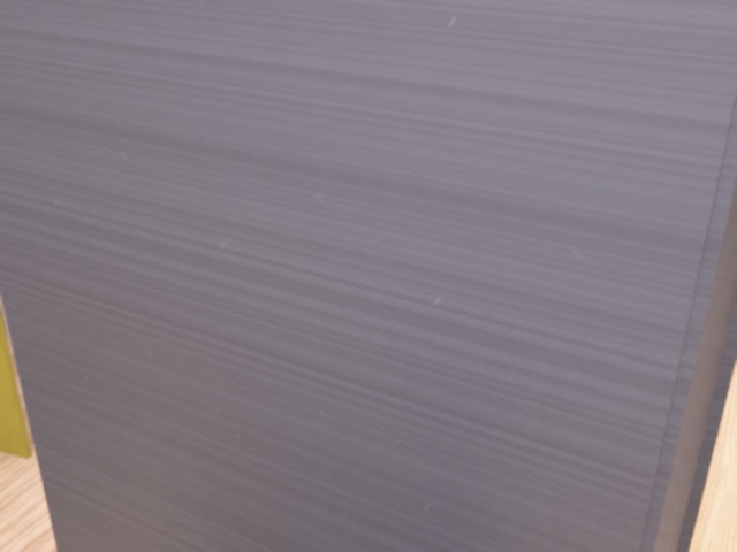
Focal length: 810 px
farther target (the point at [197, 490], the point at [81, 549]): the point at [81, 549]
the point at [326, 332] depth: 36.4 cm
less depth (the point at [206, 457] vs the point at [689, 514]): the point at [206, 457]
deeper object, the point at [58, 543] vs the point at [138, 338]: the point at [58, 543]
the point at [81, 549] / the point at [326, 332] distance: 30.4 cm
